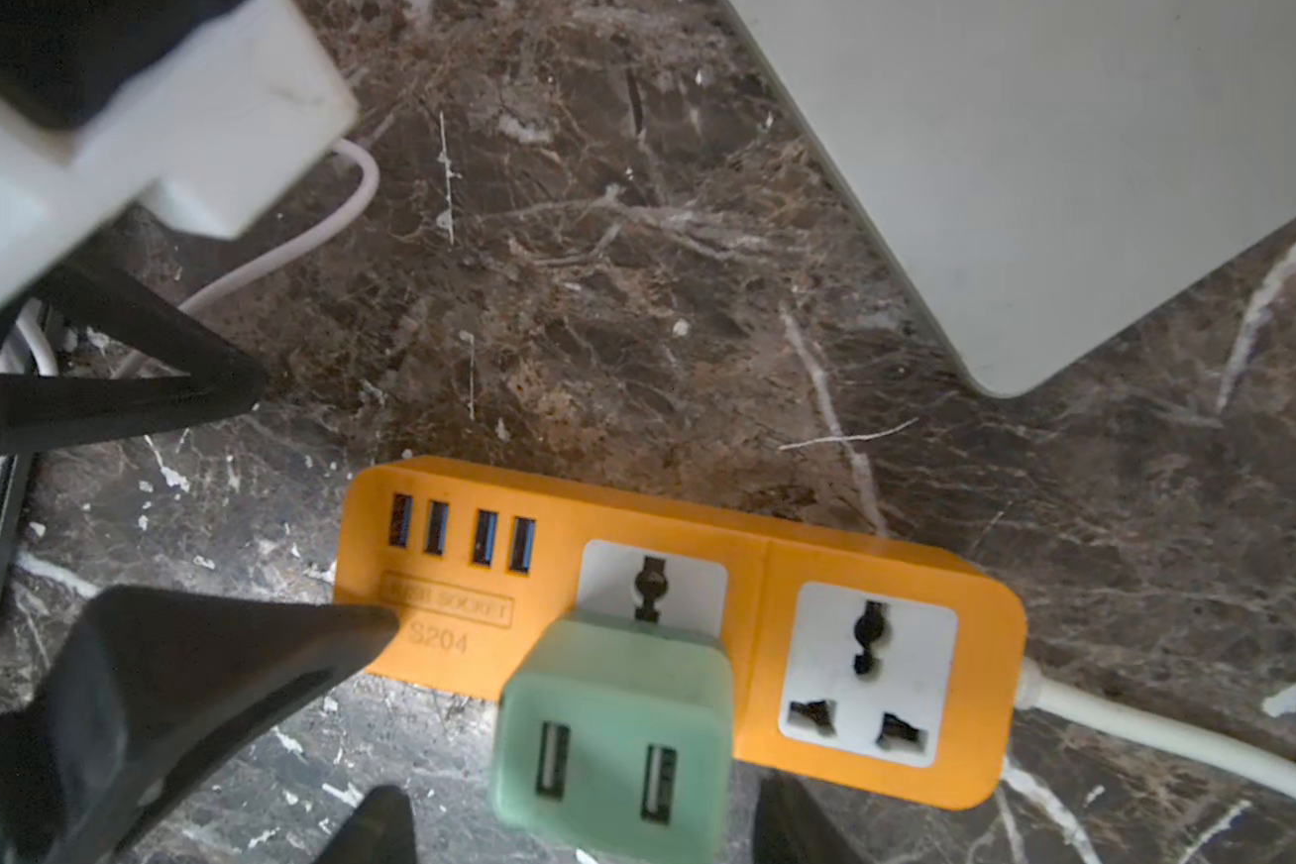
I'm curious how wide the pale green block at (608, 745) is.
4.0 centimeters
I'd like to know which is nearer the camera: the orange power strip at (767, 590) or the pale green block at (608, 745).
It looks like the pale green block is nearer.
